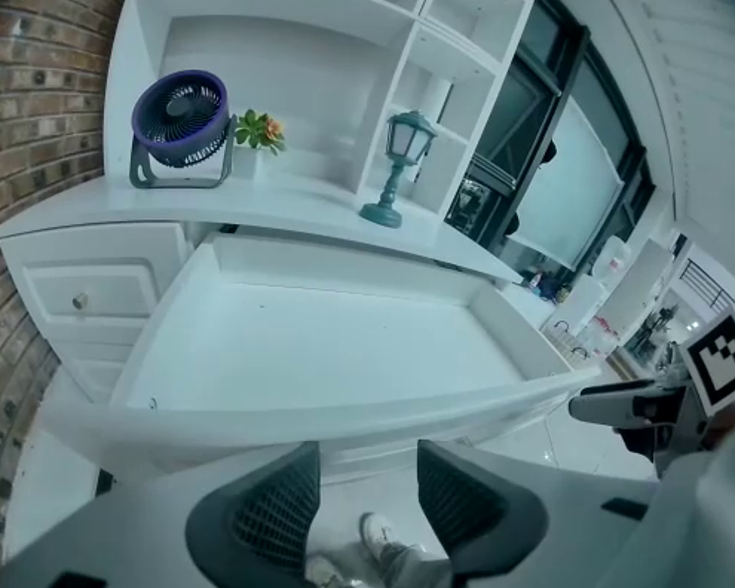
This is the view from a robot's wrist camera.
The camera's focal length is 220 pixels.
**Question:** Which is closest to the camera between the point at (499, 398) and the point at (426, 374)? Answer in a sentence.
**Answer:** It's the point at (499, 398).

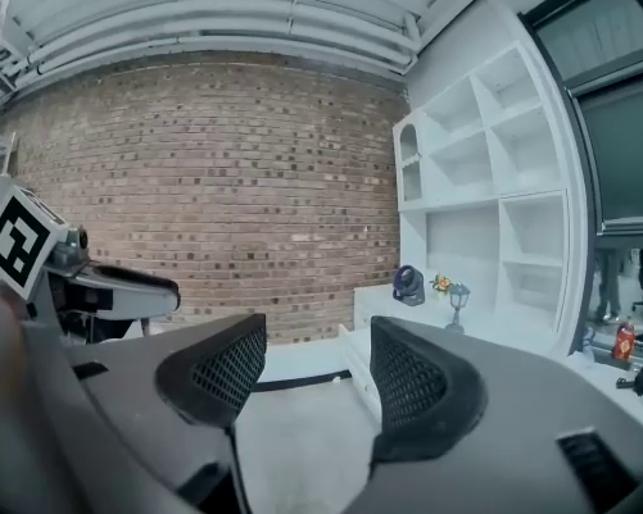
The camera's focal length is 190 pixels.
**Question:** Which is closest to the camera between the point at (484, 144) and the point at (154, 232)? Answer in a sentence.
**Answer:** It's the point at (484, 144).

